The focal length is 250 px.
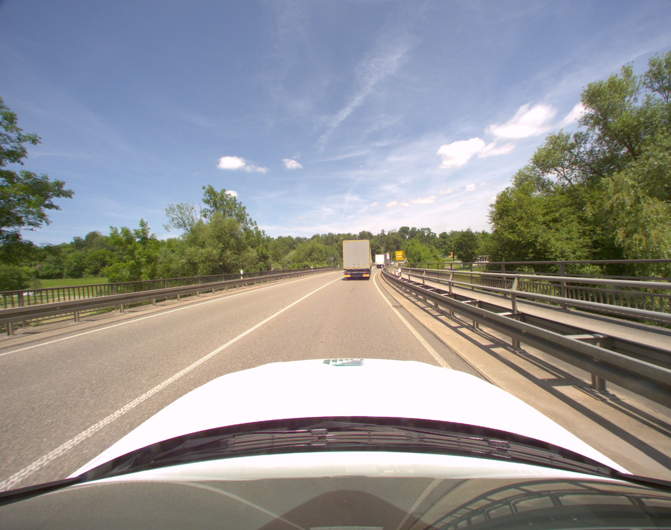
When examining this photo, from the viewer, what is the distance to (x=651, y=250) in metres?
9.11

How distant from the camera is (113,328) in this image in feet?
21.3

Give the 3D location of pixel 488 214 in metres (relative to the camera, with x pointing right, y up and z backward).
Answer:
(10.33, 3.39, -17.53)

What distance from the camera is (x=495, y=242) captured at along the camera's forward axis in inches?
697

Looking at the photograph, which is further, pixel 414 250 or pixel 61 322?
pixel 414 250

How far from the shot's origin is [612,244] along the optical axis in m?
13.1

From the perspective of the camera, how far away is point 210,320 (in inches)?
281

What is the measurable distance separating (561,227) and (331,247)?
166 ft

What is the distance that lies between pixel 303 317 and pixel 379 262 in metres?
64.5

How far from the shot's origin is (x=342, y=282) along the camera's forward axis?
20.8 m

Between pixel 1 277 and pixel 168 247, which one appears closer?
pixel 1 277

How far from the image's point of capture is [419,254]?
4830 centimetres

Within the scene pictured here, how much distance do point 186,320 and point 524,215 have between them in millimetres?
16708

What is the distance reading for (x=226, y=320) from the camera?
23.4 ft

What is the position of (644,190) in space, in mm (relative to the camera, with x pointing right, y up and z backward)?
(14690, 3489, -12123)

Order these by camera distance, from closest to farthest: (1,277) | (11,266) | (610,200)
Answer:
(610,200) < (1,277) < (11,266)

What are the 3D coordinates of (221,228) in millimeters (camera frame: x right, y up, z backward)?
(-11157, 3251, -23606)

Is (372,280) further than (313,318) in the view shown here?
Yes

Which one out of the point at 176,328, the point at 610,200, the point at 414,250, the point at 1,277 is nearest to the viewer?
the point at 176,328

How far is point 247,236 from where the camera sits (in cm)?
2906

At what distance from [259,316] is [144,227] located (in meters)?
20.1

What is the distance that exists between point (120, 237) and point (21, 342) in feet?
62.8

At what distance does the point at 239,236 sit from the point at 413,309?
2483 centimetres
